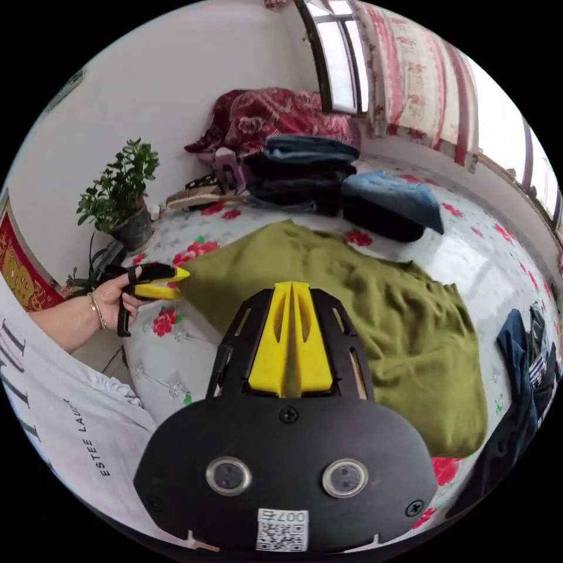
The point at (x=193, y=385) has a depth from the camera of 27.4 cm.
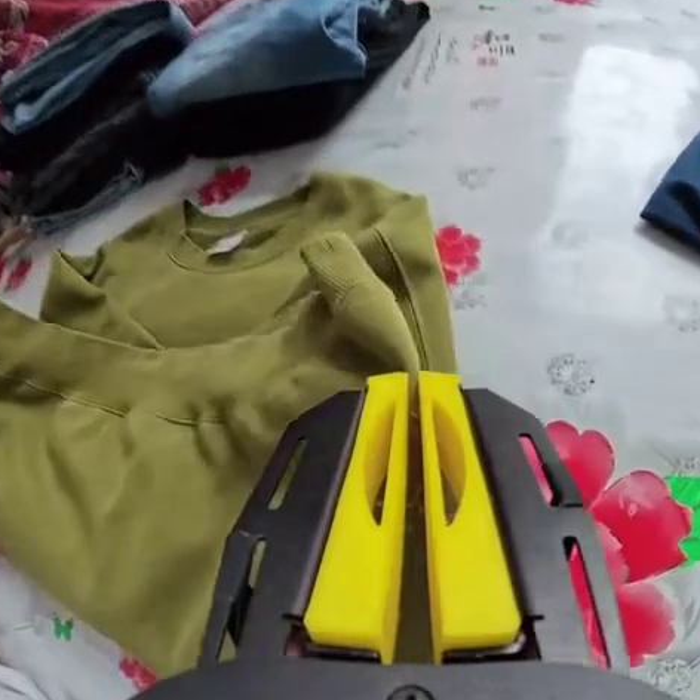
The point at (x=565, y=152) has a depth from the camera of 41.5 cm.
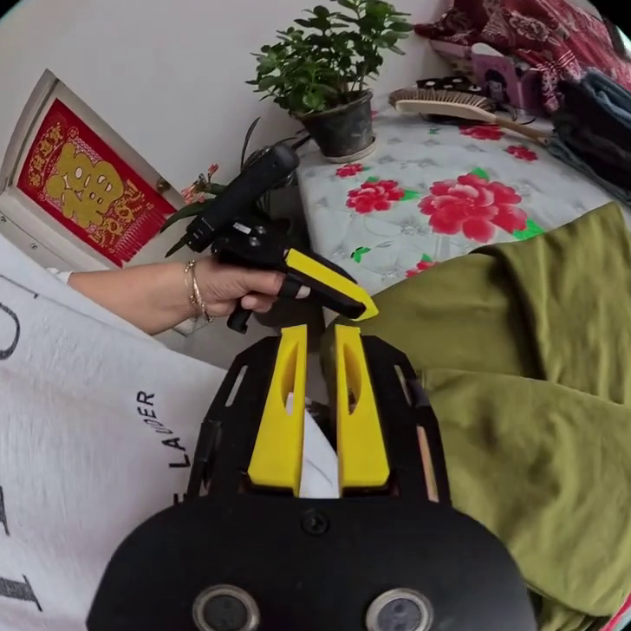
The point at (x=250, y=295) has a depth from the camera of 24.2 cm.
